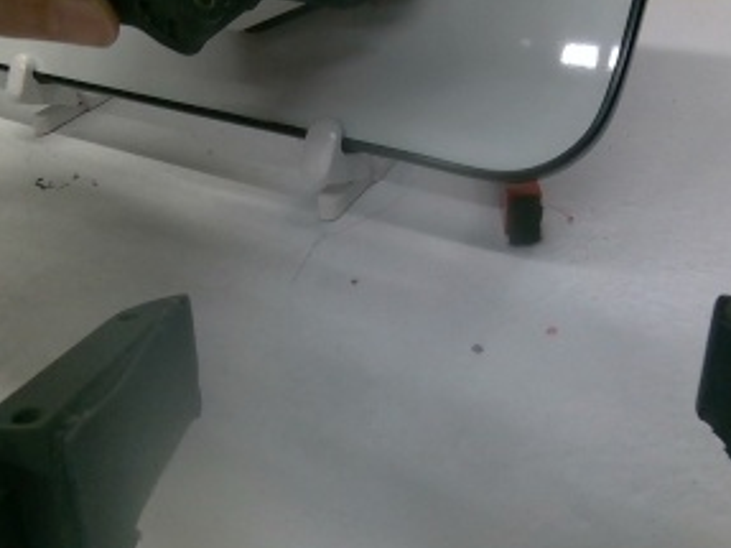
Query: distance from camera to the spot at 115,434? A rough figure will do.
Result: 3 inches
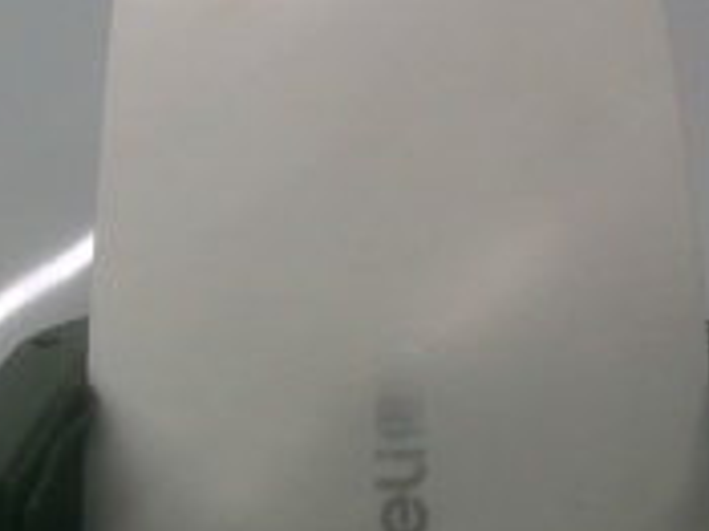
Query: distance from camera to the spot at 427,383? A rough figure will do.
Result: 3 inches
